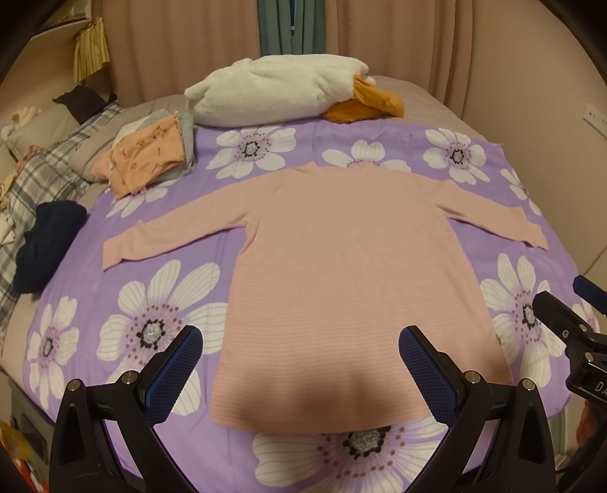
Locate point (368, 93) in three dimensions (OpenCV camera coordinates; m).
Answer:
(0.173, -0.431, 0.478)

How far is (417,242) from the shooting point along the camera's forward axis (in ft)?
1.156

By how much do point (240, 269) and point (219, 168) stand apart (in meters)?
0.354

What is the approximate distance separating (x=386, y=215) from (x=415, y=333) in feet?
1.115

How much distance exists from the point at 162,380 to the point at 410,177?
0.567 metres

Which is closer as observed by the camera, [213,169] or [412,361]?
[412,361]

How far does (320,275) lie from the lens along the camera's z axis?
32.3 centimetres

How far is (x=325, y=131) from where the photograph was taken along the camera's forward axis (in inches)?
21.57

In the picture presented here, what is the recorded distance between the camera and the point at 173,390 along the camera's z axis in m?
0.072

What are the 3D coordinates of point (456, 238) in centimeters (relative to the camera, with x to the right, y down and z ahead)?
(27.3, -3.8, 34.7)

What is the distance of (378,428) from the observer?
0.195 m

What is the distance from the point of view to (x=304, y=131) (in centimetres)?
55.2

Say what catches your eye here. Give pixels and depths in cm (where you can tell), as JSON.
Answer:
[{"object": "white plush pillow", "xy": [277, 91], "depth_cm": 47.3}, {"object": "plaid blanket", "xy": [46, 178]}, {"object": "purple flowered sheet", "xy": [159, 303], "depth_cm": 30.6}, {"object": "dark navy garment", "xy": [42, 243]}, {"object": "pink striped long-sleeve shirt", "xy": [342, 266], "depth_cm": 33.2}]

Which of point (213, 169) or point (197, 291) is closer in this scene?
point (197, 291)

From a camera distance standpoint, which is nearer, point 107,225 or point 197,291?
point 197,291

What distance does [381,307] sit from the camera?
288 millimetres

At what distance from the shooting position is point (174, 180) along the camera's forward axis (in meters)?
0.541

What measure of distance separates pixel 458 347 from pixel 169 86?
1.718 m
